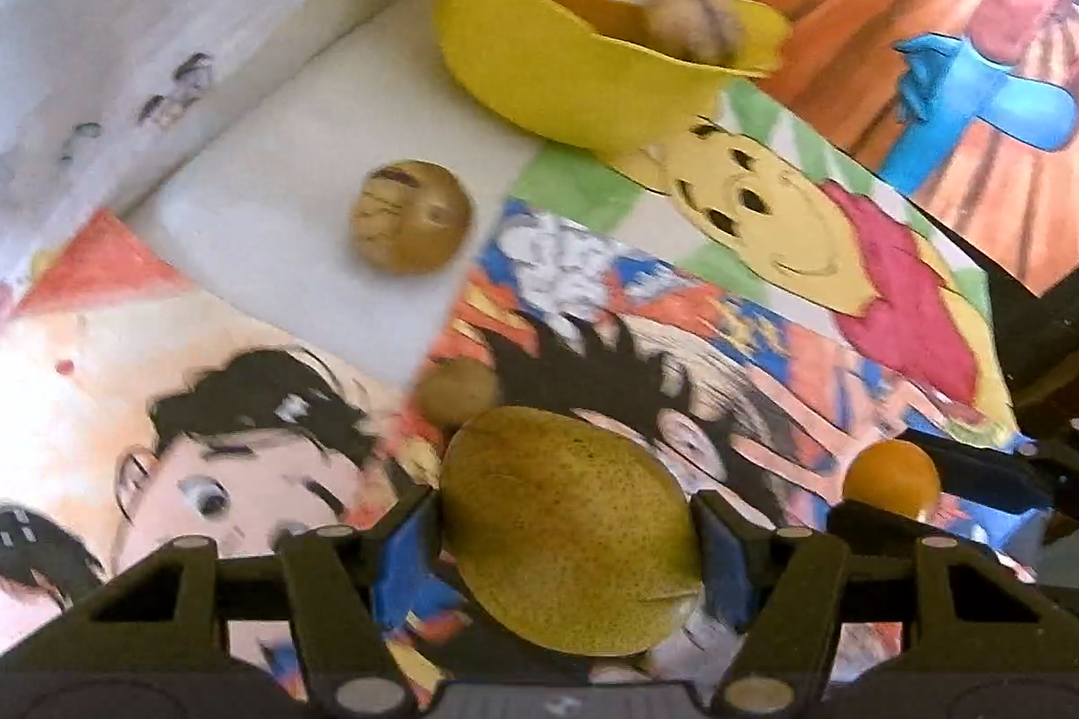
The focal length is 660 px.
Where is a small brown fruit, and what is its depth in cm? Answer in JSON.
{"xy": [457, 393], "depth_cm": 22.7}
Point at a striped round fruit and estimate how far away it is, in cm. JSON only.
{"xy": [410, 216], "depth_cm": 23.9}
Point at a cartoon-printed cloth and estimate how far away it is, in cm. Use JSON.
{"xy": [828, 295], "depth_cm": 37.5}
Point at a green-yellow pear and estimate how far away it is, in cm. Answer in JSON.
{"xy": [571, 531], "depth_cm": 12.4}
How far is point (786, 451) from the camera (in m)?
0.294
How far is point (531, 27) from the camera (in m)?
0.270
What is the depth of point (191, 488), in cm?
18.6
